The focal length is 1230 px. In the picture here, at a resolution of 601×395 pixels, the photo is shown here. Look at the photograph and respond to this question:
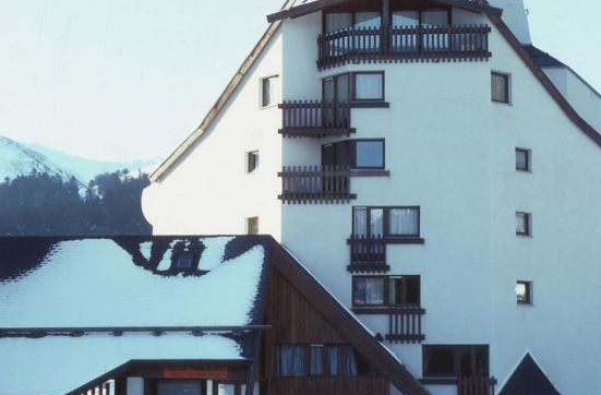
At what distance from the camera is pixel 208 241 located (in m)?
47.5

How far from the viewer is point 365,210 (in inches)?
1953

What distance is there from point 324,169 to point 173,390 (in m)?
11.1

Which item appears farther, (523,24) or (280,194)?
(523,24)

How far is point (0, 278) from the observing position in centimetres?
4526

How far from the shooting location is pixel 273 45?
52.6 m

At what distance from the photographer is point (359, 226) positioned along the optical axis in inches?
1953

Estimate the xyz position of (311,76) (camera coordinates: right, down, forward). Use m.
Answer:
(0.46, -5.06, 51.49)

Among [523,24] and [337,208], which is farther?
[523,24]

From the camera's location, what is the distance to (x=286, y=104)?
5068 cm

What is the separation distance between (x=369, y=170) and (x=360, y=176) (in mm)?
416

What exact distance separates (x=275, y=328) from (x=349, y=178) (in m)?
7.88

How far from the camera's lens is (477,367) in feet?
160

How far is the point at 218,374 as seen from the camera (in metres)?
40.7

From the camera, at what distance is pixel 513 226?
49985 millimetres

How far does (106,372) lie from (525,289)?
62.5 feet

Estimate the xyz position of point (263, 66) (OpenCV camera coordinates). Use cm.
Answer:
(-160, -568, 5309)

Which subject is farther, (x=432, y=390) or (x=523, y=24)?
(x=523, y=24)

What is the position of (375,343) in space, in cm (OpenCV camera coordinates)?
(269, 521, 4387)

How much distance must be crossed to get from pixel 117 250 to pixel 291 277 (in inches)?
281

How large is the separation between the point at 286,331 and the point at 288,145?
9.15 meters
